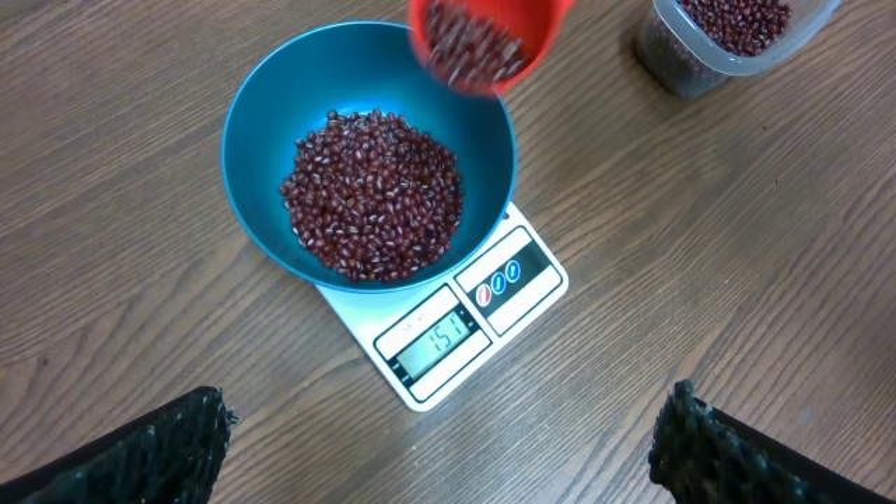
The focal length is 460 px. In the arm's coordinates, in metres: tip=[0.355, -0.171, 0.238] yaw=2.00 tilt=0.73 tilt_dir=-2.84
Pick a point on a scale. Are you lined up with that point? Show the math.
Scale: pixel (434, 328)
Spot straight below the gripper: (410, 387)
Error right in the image ≈ 0.016 m
Error up in the image ≈ 0.041 m
Image right, in the arm's axes = (cos(yaw), sin(yaw)) = (cos(2.00), sin(2.00)) = (-0.416, 0.909)
Image up, in the arm's axes = (-sin(yaw), cos(yaw)) = (-0.909, -0.416)
Move = error right × image right + error up × image up = 0.016 × (-0.416, 0.909) + 0.041 × (-0.909, -0.416) = (-0.044, -0.003) m
Target = tip + move = (0.355, -0.171) + (-0.044, -0.003) = (0.311, -0.174) m
Length of the move = √((-0.044)² + (-0.003)²) = 0.044 m
Lined up (within 0.02 m)? 0.044 ≥ 0.02, so no
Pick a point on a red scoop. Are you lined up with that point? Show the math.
Red scoop: pixel (542, 23)
Spot straight below the gripper: (410, 387)
Error right in the image ≈ 0.043 m
Error up in the image ≈ 0.145 m
Image right, in the arm's axes = (cos(yaw), sin(yaw)) = (cos(2.00), sin(2.00)) = (-0.416, 0.909)
Image up, in the arm's axes = (-sin(yaw), cos(yaw)) = (-0.909, -0.416)
Move = error right × image right + error up × image up = 0.043 × (-0.416, 0.909) + 0.145 × (-0.909, -0.416) = (-0.150, -0.021) m
Target = tip + move = (0.355, -0.171) + (-0.150, -0.021) = (0.205, -0.192) m
Length of the move = √((-0.150)² + (-0.021)²) = 0.151 m
Lined up (within 0.02 m)? 0.151 ≥ 0.02, so no
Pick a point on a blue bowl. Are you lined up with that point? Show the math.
Blue bowl: pixel (346, 69)
Spot straight below the gripper: (410, 387)
Error right in the image ≈ -0.050 m
Error up in the image ≈ 0.205 m
Image right, in the arm's axes = (cos(yaw), sin(yaw)) = (cos(2.00), sin(2.00)) = (-0.416, 0.909)
Image up, in the arm's axes = (-sin(yaw), cos(yaw)) = (-0.909, -0.416)
Move = error right × image right + error up × image up = -0.050 × (-0.416, 0.909) + 0.205 × (-0.909, -0.416) = (-0.166, -0.131) m
Target = tip + move = (0.355, -0.171) + (-0.166, -0.131) = (0.189, -0.302) m
Length of the move = √((-0.166)² + (-0.131)²) = 0.211 m
Lined up (within 0.02 m)? 0.211 ≥ 0.02, so no
